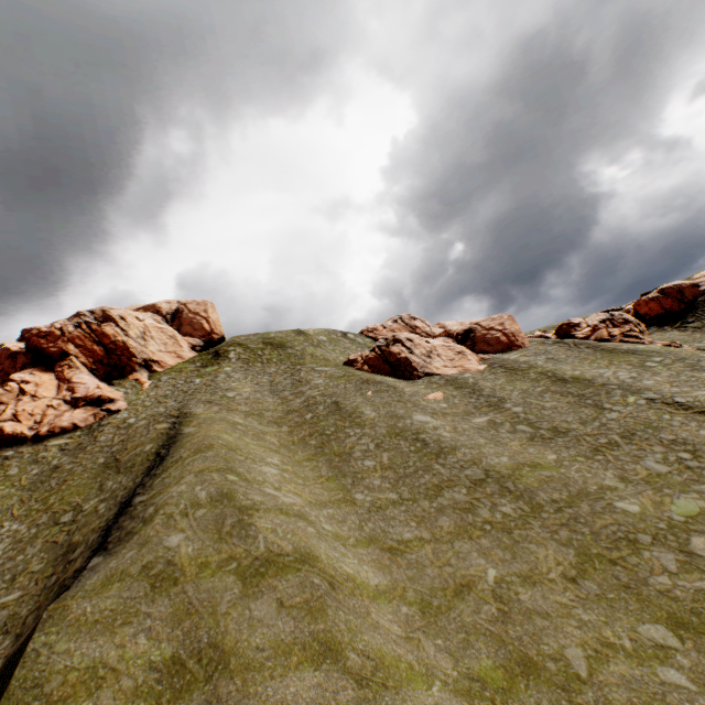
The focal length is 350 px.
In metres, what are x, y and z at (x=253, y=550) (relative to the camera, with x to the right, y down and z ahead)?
(-4.08, 8.19, 14.60)

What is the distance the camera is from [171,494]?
18062 mm

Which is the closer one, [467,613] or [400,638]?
[400,638]

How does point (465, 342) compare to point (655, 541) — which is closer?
point (655, 541)

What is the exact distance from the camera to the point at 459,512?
64.7ft

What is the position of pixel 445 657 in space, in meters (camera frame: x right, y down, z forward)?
(3.25, 10.63, 12.30)

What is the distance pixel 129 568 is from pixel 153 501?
526 cm

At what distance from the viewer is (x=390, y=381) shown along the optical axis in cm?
4156

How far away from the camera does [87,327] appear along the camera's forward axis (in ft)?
149

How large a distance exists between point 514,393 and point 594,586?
67.7ft

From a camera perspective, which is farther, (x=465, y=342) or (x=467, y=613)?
(x=465, y=342)

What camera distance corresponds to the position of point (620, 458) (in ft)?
74.0

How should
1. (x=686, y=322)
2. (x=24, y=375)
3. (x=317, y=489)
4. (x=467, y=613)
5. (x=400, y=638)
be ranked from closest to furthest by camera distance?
(x=400, y=638) < (x=467, y=613) < (x=317, y=489) < (x=24, y=375) < (x=686, y=322)

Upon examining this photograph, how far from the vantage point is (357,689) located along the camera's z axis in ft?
34.0

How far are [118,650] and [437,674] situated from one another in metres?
10.1

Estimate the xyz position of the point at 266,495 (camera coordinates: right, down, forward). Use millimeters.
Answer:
(-4580, 7556, 18672)

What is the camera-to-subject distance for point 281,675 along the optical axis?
10375 millimetres

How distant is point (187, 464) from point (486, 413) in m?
24.3

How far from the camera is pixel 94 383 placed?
40562 millimetres

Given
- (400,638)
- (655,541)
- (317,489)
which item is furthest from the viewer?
(317,489)

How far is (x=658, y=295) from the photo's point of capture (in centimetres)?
5325

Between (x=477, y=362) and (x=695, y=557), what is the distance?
98.0 ft

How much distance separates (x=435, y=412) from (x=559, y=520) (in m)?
14.7
